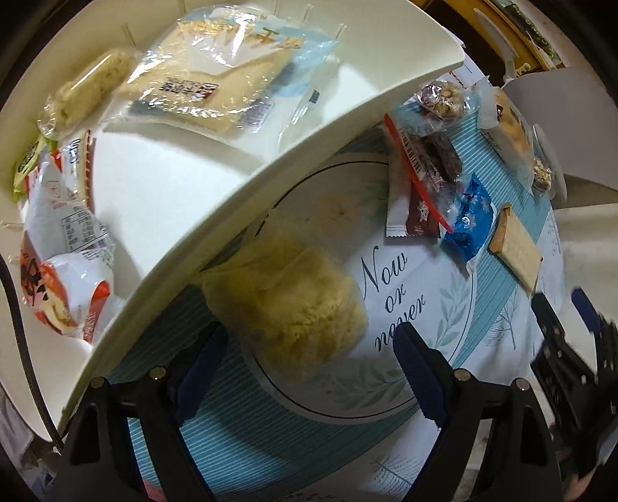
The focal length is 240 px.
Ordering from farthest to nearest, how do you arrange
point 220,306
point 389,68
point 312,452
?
point 312,452, point 389,68, point 220,306

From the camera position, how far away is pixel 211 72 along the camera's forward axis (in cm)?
9.8

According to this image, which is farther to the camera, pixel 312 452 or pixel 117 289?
pixel 312 452

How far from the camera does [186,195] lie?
121 millimetres

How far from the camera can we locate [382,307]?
0.152m

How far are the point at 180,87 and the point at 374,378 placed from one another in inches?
8.93

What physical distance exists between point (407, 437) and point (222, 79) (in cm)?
30.9

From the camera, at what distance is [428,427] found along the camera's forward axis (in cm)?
16.9

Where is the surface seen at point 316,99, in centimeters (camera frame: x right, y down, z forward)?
(0.5, -10.2, 12.5)

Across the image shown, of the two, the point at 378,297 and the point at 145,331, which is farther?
the point at 378,297

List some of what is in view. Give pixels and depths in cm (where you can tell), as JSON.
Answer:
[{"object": "noodle pack", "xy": [286, 305], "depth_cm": 10.2}, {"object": "box", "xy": [240, 200]}]

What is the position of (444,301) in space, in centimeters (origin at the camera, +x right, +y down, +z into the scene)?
(10.9, 3.1, 16.6)

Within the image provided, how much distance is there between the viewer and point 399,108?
156 millimetres

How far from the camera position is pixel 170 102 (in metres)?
0.095

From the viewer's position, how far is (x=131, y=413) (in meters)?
0.052

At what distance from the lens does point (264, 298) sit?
10.1 centimetres

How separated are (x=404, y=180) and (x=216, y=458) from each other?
24.0cm

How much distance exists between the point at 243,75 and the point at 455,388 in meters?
0.184
